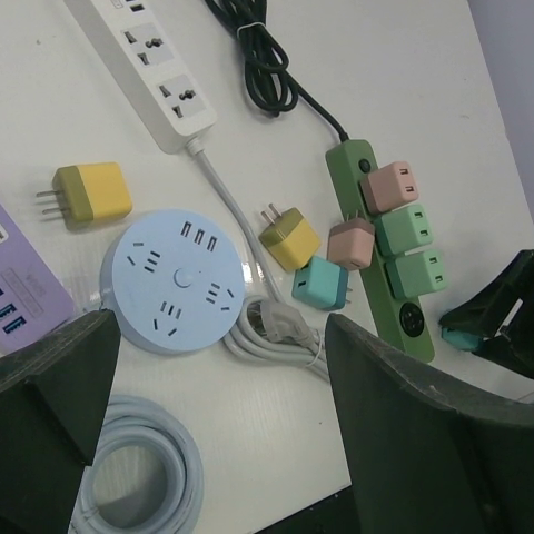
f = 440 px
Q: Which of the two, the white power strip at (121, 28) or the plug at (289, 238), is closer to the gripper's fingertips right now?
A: plug
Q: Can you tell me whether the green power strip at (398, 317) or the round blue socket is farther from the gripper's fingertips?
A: green power strip
